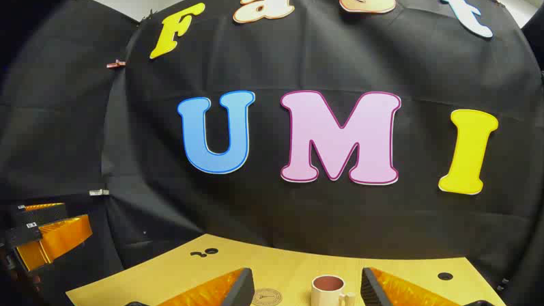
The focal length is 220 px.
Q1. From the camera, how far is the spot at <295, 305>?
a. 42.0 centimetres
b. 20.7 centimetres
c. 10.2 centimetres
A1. a. 42.0 centimetres

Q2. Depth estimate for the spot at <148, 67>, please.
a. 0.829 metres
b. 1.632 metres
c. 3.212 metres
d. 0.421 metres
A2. a. 0.829 metres

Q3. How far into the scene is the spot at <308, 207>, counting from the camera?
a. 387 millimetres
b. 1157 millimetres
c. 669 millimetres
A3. c. 669 millimetres

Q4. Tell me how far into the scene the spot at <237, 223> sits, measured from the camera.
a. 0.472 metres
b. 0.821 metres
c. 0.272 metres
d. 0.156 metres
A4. b. 0.821 metres

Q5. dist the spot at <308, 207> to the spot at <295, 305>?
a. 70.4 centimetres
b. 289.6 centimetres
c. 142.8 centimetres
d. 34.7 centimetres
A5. d. 34.7 centimetres

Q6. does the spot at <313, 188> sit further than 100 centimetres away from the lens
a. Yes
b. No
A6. b. No

